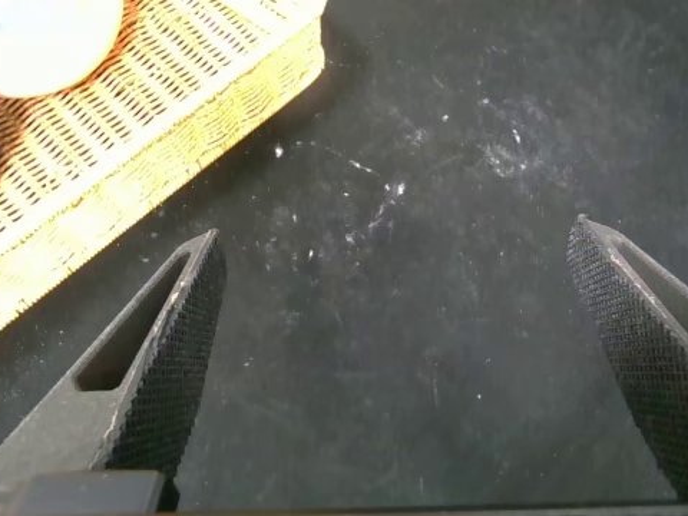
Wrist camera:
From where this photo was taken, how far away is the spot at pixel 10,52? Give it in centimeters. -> 28.8
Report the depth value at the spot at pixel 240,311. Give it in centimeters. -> 30.2
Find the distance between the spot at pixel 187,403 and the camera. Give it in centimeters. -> 9.6
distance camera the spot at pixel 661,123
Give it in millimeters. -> 351
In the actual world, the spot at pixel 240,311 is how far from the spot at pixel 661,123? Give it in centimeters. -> 34.9
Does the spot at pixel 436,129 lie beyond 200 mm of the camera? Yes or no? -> Yes
